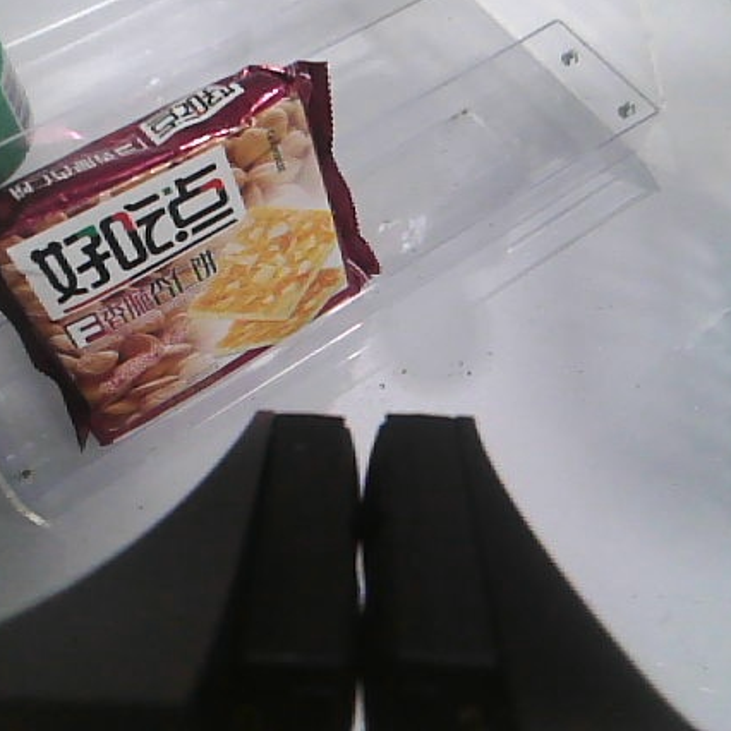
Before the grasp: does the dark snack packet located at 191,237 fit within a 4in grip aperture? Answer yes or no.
no
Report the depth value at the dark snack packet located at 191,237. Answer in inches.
12.1
